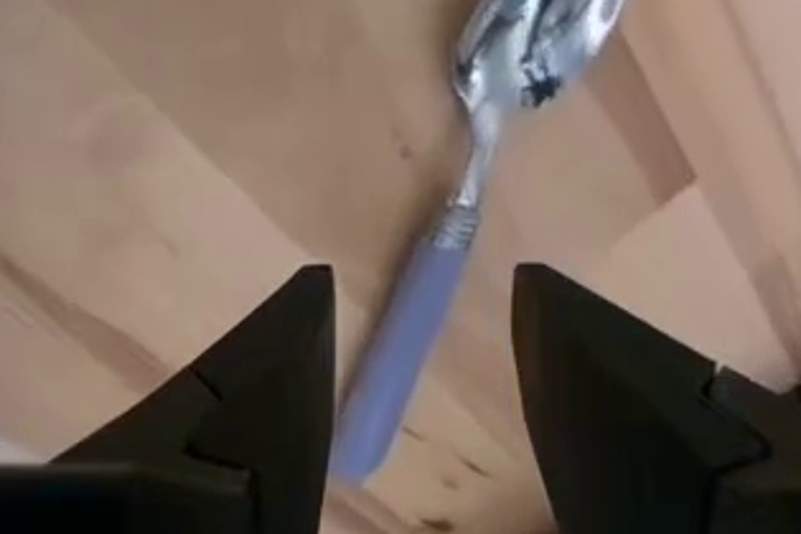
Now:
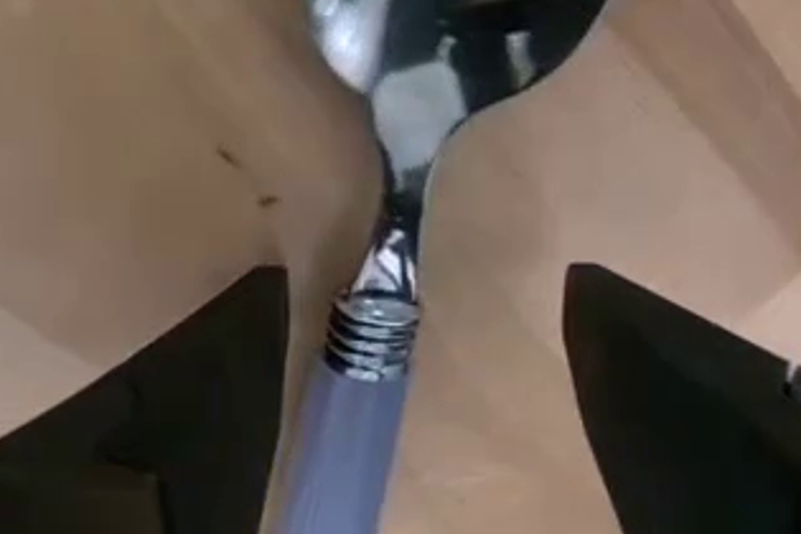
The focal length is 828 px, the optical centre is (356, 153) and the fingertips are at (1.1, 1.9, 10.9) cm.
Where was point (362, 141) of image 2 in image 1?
[464, 135]
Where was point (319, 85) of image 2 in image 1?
[453, 97]
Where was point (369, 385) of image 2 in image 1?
[447, 252]
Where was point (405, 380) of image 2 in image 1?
[465, 254]
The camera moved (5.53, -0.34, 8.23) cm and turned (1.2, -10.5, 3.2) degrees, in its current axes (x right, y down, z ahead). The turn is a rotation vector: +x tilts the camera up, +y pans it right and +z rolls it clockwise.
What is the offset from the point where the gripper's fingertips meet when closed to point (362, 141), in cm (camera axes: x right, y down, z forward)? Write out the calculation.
Same point in image 1: (464, 135)
Lens distortion: small
Without the rotation = (464, 135) rotated by (-1.2, 10.5, -3.2) degrees = (623, 141)
Shift in x = 623 - 362 = 261 px
Pixels from centre = 623 - 356 = 267 px
Depth = (focal length * move right - pixels from centre * move ahead) / shift = (828 * 5.53 - 267 * 8.23) / 261 = (4578.84 - 2197.41) / 261 = 2381.43 / 261 = 9.1 cm
Right of the camera = (x - centre x) * depth / focal length = (362 - 356) * 9.1 / 828 = 0.1 cm
Down from the camera = (y - centre y) * depth / focal length = (141 - 153) * 9.1 / 828 = -0.1 cm
Offset = (right, down, depth) - fingertips = (0.1, -0.1, 9.1) - (1.1, 1.9, 10.9) = (-1.0, -2.0, -1.8) cm
Between the fingers? no
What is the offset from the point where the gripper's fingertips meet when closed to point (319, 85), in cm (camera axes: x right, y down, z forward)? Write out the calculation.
Same point in image 1: (453, 97)
Lens distortion: small
Without the rotation = (453, 97) rotated by (-1.2, 10.5, -3.2) degrees = (609, 103)
Shift in x = 609 - 319 = 290 px
Pixels from centre = 609 - 356 = 253 px
Depth = (focal length * move right - pixels from centre * move ahead) / shift = (828 * 5.53 - 253 * 8.23) / 290 = (4578.84 - 2082.19) / 290 = 2496.65 / 290 = 8.6 cm
Right of the camera = (x - centre x) * depth / focal length = (319 - 356) * 8.6 / 828 = -0.4 cm
Down from the camera = (y - centre y) * depth / focal length = (85 - 153) * 8.6 / 828 = -0.7 cm
Offset = (right, down, depth) - fingertips = (-0.4, -0.7, 8.6) - (1.1, 1.9, 10.9) = (-1.5, -2.6, -2.3) cm
Between the fingers? no
